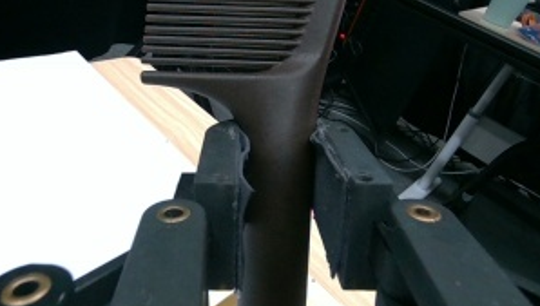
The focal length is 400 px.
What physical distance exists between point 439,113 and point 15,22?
5.207 feet

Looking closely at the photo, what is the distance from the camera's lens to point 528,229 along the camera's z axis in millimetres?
864

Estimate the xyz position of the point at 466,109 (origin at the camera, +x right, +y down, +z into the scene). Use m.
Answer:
(0.788, -0.177, 1.628)

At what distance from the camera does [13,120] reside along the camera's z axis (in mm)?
357

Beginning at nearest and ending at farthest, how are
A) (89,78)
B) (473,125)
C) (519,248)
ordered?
(89,78) → (519,248) → (473,125)

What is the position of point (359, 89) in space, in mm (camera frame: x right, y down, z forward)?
(404, -290, 1808)

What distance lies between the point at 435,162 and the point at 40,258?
1.474 meters

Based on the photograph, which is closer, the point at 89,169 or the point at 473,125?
the point at 89,169

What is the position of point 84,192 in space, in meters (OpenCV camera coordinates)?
(-0.155, 0.033, 0.321)

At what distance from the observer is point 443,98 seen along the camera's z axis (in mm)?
1673

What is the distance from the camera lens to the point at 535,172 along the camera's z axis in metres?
0.619

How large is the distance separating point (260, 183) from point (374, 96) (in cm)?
166.5

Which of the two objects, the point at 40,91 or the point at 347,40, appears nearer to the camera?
the point at 40,91

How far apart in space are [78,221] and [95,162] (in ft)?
0.231

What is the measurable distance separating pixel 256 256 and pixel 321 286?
24.8 centimetres

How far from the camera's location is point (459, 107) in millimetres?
1641

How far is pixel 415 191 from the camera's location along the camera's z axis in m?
1.560

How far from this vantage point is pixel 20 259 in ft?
0.859

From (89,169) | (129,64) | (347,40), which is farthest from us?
(347,40)

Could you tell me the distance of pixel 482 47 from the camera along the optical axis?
831mm

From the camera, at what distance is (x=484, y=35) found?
821 mm

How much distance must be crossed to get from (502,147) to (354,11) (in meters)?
0.826

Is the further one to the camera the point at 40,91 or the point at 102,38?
the point at 102,38
